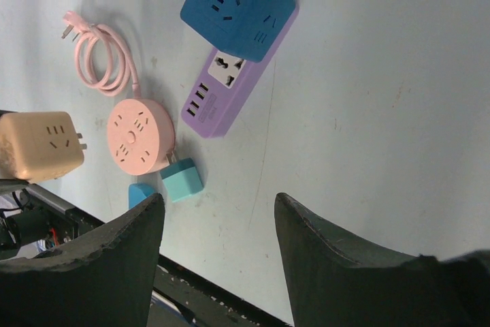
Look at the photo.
Prompt: From fingertips to the beige cube socket, what's the distance? Answer in inches. Just the number.
Response: 7.6

Prompt: How far is the purple power strip beyond where the jaws currently end, along the gripper axis? Answer in inches. Just the number.
Response: 6.4

Prompt: Which way, and how far, should the hand shift sideways to be centered on the purple power strip? Answer in inches. Just the number. Positive means right.
Response: -0.1

